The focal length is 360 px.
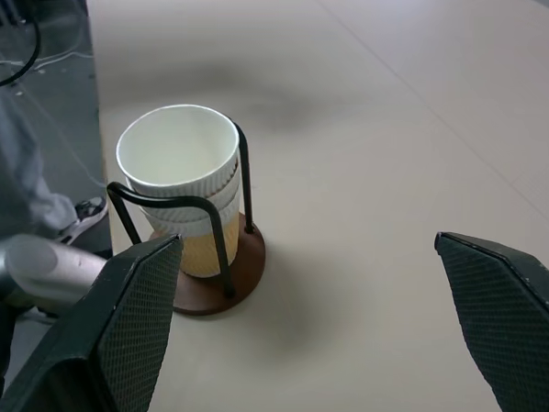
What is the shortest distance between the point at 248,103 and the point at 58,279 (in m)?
0.328

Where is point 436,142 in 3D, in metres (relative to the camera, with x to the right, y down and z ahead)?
(0.190, -0.074, 0.425)

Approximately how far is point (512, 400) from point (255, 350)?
218 mm

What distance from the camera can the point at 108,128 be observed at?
434 mm

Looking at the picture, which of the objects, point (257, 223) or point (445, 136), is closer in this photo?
point (257, 223)

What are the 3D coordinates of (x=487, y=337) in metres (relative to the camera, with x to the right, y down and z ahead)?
(0.048, 0.030, 0.081)

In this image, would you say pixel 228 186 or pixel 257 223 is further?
pixel 257 223

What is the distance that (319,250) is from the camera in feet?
1.071

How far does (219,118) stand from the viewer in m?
0.225

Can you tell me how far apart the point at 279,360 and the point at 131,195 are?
6.29 inches

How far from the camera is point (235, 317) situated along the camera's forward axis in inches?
11.18

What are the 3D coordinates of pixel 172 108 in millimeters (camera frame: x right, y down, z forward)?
(-64, -61, 226)

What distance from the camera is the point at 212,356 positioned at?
0.267 metres

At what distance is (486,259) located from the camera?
0.081 meters

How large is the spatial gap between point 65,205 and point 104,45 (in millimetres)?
698

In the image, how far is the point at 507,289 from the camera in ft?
0.241

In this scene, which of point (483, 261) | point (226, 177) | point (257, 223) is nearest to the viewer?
point (483, 261)

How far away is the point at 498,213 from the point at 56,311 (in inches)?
21.32

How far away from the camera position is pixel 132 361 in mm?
67

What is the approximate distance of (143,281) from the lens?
75mm

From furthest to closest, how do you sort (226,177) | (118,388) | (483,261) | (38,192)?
(38,192) > (226,177) > (483,261) > (118,388)

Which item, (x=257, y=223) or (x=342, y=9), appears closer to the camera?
(x=257, y=223)

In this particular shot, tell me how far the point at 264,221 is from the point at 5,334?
30.6cm
